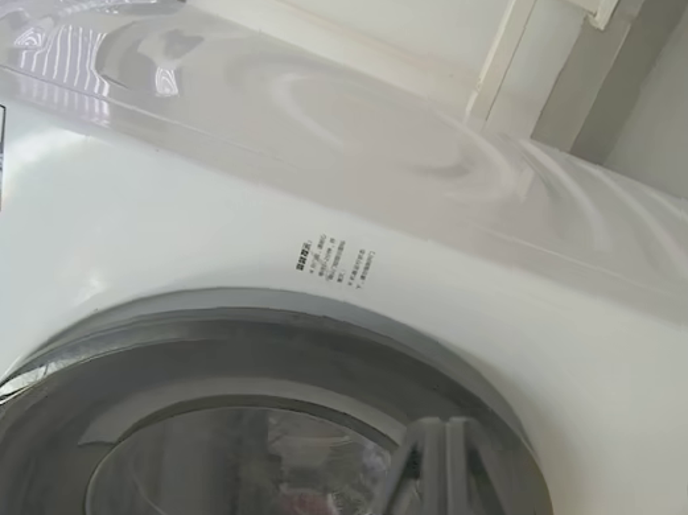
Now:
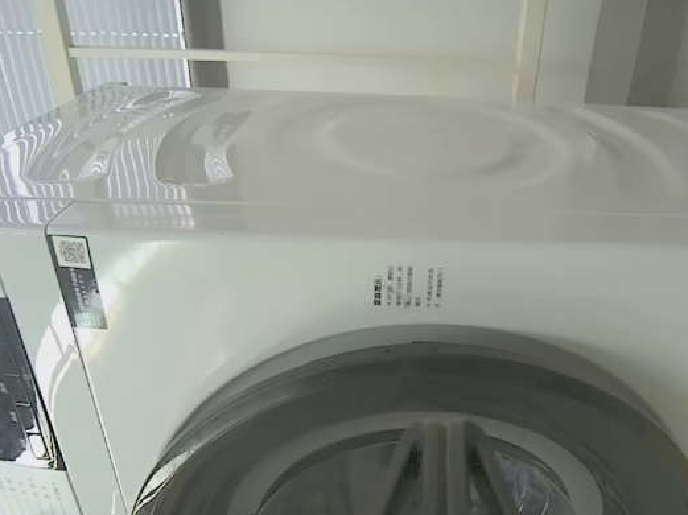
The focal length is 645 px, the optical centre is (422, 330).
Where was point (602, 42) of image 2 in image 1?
[561, 88]
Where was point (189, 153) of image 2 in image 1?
[135, 60]
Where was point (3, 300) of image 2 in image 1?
out of view
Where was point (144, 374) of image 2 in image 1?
[27, 272]
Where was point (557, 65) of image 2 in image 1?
[515, 95]
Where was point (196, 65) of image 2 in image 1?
out of view
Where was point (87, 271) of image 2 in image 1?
out of view
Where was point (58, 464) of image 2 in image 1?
out of view
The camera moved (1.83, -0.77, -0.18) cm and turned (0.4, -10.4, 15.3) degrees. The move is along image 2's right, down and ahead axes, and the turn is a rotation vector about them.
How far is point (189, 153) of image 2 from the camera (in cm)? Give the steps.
In image 1: (135, 60)
Lens distortion: small
With the camera's turn undone = (135, 60) rotated by (-0.4, 10.4, -15.3) degrees = (211, 148)
Disparity in x = 211 - 189 = 22 px
Pixels from centre = 211 - 422 = -211 px
Depth = (focal length × move right - pixels from centre × move ahead) / disparity = (645 × 1.83 - (-211) × (-0.18)) / 22 = (1180.35 - 37.98) / 22 = 1142.37 / 22 = 51.9 cm
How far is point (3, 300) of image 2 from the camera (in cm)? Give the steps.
In image 1: out of view, so can't triangulate
Depth by eye ≈ 42.8 cm
